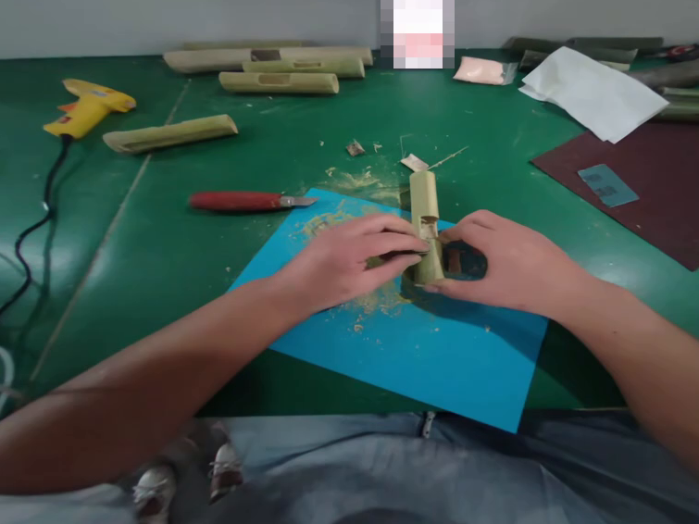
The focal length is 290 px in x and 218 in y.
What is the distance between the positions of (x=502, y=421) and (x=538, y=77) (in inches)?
20.63

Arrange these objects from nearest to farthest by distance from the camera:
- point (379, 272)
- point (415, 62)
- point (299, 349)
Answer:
point (379, 272) → point (299, 349) → point (415, 62)

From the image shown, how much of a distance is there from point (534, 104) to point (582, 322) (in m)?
0.377

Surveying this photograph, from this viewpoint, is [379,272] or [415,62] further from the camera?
[415,62]

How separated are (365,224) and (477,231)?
9.3cm

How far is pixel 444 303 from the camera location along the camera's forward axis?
0.893ft

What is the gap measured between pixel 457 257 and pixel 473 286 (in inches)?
2.60

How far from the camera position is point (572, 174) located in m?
0.278

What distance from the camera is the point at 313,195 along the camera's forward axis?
0.347 metres

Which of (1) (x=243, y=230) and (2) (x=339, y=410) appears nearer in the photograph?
(1) (x=243, y=230)

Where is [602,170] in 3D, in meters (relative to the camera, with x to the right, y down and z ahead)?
(0.292, -0.141, 0.270)

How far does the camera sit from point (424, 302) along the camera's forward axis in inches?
10.97

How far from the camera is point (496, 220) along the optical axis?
23.0cm

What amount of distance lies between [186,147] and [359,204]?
0.835 feet

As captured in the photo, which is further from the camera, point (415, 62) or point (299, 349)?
point (415, 62)

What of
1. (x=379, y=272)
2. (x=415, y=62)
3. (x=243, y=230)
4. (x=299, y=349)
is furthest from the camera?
(x=415, y=62)

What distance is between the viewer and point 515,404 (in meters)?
0.232

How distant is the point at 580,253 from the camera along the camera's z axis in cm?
25.2

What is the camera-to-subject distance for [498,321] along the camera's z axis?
253 millimetres

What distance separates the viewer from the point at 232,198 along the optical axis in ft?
1.135

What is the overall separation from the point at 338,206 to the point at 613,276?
0.302m

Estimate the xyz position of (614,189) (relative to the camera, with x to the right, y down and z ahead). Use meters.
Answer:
(0.295, -0.107, 0.260)

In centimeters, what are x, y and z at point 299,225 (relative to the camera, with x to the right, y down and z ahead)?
(-5.1, -5.4, 33.9)
